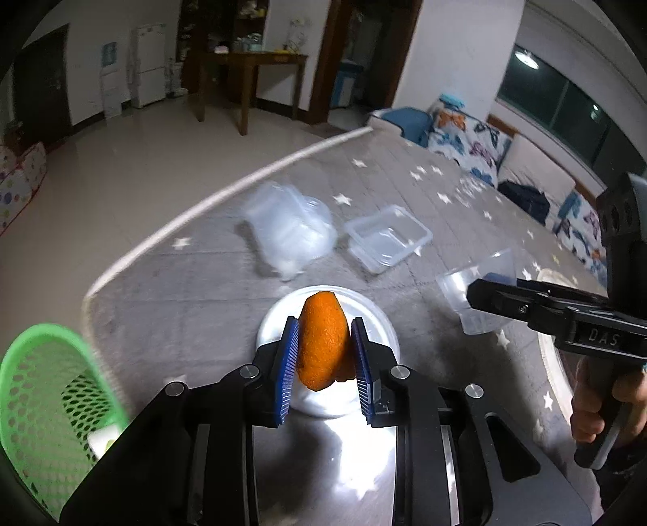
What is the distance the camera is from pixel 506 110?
1.512m

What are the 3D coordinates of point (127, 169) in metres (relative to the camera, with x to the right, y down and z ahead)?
(-1.579, -0.724, 1.418)

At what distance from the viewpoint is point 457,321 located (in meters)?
0.217

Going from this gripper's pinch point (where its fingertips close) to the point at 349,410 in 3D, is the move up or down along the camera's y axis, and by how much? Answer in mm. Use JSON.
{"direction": "down", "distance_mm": 57}

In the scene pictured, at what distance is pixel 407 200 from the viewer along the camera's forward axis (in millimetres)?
347

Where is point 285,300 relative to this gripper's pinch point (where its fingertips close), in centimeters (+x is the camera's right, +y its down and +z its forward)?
(-2.8, -0.7, 4.3)

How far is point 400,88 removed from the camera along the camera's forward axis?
5.545 ft

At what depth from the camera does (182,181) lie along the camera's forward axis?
139.4cm

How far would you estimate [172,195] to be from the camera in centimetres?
129.3

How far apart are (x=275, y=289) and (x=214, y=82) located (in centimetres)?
452.3

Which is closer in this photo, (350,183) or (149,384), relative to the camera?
(149,384)

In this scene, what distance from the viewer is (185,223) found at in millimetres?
235

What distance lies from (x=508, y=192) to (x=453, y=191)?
1356 millimetres

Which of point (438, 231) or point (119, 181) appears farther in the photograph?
point (119, 181)

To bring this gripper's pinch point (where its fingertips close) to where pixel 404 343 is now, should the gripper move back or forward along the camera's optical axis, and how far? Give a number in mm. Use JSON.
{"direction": "forward", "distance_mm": 63}

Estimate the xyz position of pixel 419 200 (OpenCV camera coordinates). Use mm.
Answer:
(143, -93, 357)

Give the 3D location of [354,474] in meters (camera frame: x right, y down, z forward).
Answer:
(0.019, 0.140, 0.118)

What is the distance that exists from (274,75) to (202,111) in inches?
35.38

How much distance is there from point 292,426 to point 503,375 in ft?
0.666

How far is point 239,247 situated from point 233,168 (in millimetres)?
1589

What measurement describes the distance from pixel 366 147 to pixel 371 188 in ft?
0.560

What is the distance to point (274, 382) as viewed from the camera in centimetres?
7.8

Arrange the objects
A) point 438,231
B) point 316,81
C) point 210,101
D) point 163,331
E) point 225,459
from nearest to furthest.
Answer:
point 225,459
point 163,331
point 438,231
point 316,81
point 210,101

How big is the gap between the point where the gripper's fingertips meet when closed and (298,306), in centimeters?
4.7

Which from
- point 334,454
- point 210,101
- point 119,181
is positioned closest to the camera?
point 334,454

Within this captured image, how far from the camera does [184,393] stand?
0.207ft
